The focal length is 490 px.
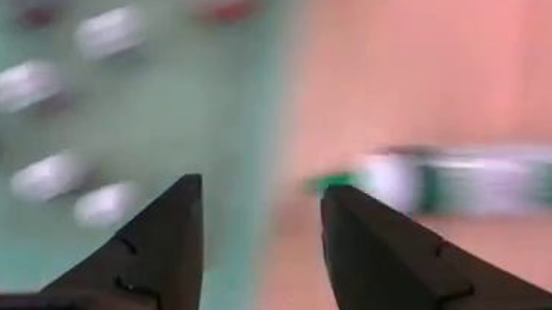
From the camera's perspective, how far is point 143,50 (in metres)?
0.252

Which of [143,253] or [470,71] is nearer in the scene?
[143,253]

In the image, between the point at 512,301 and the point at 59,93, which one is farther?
the point at 59,93

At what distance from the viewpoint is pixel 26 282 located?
24.0 centimetres

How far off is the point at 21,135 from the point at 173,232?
0.207 meters

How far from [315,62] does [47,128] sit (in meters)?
0.147

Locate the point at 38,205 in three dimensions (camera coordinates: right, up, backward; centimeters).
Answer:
(-12.4, -2.7, -24.3)

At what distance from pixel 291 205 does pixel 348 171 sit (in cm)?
3.4

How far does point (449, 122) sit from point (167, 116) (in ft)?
0.483

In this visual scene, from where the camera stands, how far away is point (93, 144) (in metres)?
0.248

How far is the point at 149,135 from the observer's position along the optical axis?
0.821 ft

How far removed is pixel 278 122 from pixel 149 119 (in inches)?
2.67

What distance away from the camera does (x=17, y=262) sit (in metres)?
0.241

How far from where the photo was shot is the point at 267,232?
0.252m

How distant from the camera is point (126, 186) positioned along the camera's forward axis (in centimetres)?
24.8

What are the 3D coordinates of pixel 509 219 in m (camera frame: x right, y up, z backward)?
(0.116, -0.032, -0.261)

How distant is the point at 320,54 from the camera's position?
26.0cm

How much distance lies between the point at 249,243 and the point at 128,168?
0.241ft

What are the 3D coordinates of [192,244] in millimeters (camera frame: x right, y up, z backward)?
(-14, -15, -82)

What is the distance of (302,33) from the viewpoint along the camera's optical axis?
0.852 feet

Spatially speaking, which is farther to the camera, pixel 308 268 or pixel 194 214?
pixel 308 268
